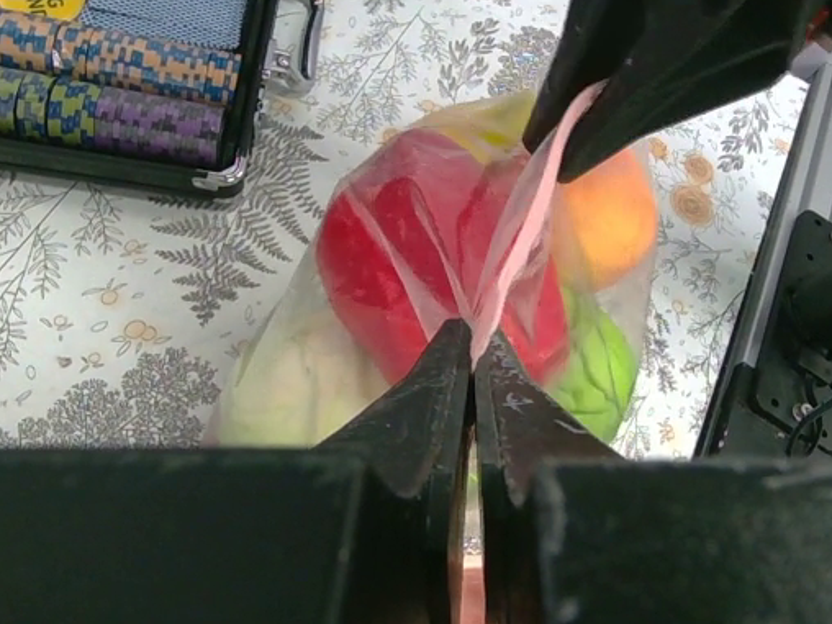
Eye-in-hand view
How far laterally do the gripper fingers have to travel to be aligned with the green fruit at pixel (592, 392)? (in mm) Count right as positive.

42

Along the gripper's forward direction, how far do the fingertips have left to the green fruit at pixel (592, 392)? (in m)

0.042

